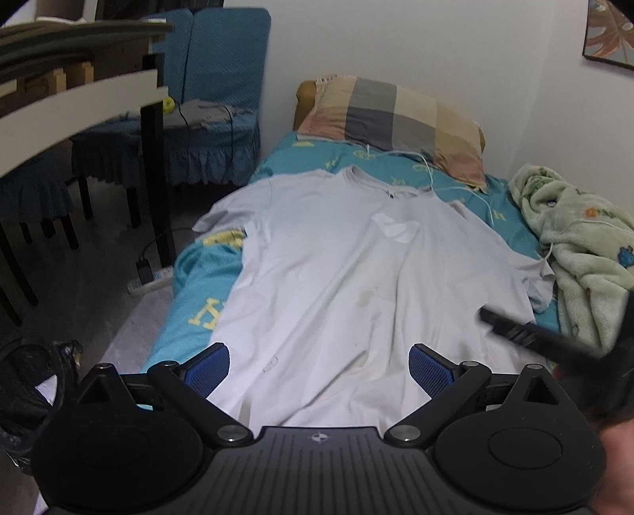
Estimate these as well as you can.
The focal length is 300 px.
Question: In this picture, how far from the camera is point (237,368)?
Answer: 25.5 cm.

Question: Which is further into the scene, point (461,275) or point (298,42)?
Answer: Point (298,42).

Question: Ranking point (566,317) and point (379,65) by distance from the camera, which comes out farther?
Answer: Point (379,65).

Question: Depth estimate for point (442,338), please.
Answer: 34.4 cm.

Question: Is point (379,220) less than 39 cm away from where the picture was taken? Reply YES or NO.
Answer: NO.

